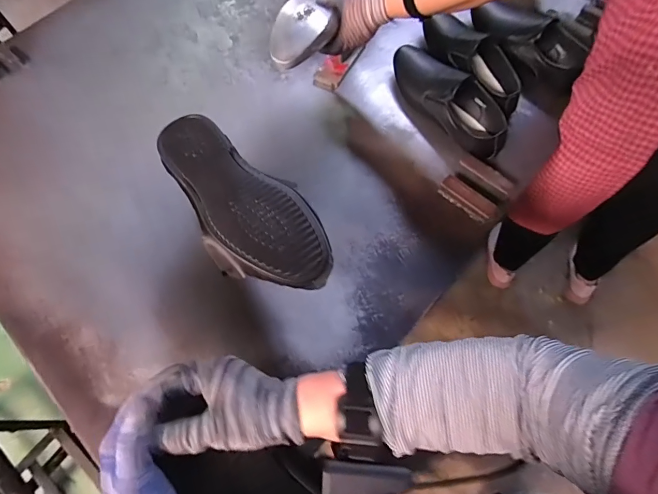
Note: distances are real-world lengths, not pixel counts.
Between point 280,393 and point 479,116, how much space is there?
650 mm

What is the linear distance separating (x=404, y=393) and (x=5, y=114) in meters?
1.015

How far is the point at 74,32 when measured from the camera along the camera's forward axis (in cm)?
93.1

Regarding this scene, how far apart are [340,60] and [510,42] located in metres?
0.346

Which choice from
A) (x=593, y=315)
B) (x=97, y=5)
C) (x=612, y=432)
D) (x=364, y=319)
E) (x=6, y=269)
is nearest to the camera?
(x=612, y=432)

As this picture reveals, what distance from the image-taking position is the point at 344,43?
2.266 feet

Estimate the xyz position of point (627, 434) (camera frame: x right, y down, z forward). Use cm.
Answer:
(15.8, 9.9, 21.2)

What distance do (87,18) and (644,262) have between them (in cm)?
185.4

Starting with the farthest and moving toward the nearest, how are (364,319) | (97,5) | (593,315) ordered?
(593,315) > (97,5) > (364,319)

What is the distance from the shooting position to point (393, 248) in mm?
676

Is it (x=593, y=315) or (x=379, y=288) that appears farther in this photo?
(x=593, y=315)

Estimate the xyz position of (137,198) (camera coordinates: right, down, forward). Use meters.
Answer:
(-0.377, -0.096, 0.742)

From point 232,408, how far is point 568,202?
79.8 cm

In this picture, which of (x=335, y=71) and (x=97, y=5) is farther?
(x=97, y=5)

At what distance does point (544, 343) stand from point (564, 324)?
1.253m

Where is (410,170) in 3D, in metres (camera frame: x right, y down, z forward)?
(0.157, -0.148, 0.742)

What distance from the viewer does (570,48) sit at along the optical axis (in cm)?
76.8

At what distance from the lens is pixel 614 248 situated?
3.855 feet

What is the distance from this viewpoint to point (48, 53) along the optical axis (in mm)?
904

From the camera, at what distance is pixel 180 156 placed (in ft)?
1.707

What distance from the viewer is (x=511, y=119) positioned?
77.1 centimetres

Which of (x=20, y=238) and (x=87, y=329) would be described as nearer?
(x=87, y=329)

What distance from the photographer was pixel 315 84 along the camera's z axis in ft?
2.700
